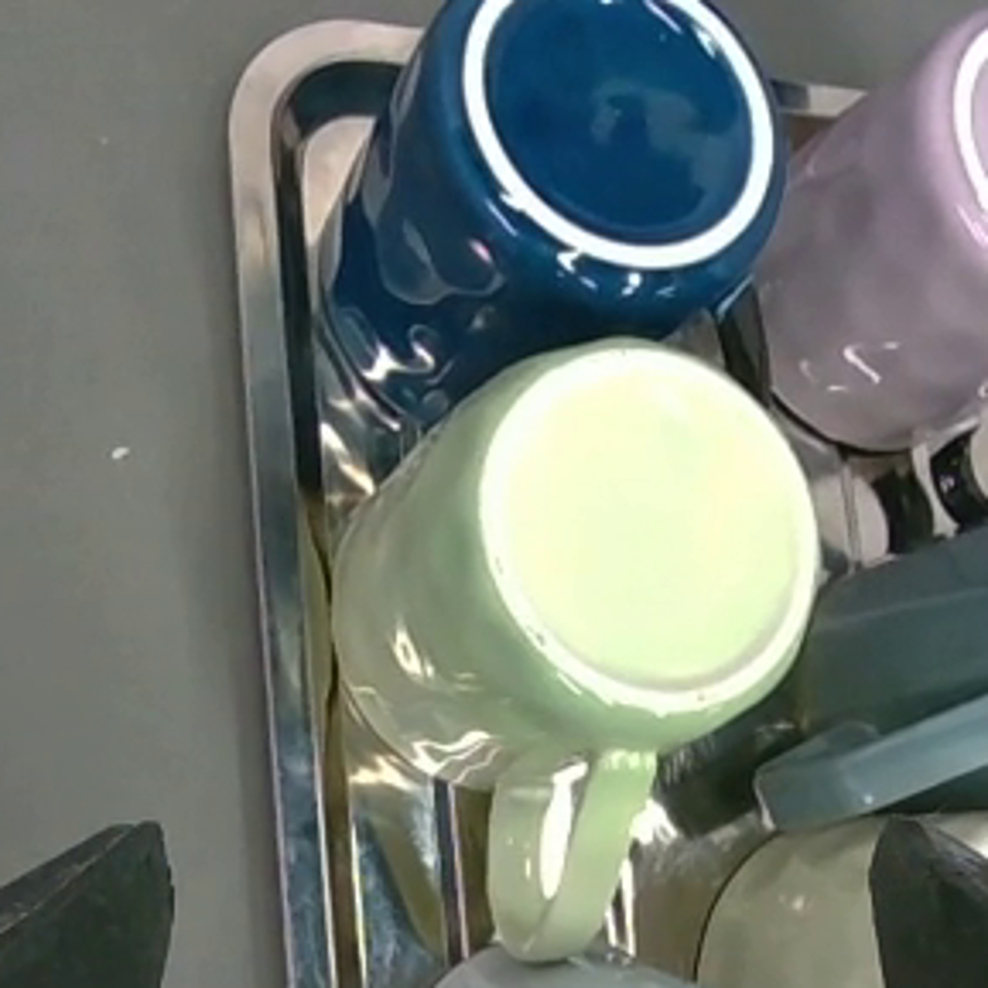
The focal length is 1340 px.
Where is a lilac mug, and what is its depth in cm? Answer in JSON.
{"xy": [979, 223], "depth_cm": 30.0}
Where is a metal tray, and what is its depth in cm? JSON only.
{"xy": [377, 839], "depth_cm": 31.6}
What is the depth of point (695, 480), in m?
0.260
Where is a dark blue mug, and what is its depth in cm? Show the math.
Pixel: (569, 179)
Edge pixels: (384, 113), (727, 297)
Apparent size = sqrt((727 - 384)**2 + (297 - 113)**2) = 389 px
Physical size ~ 8.1 cm
Distance = focal length * physical size / apparent size = 1340 * 8.1 / 389 = 27.9 cm
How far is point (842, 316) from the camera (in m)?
0.336
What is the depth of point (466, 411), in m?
0.256
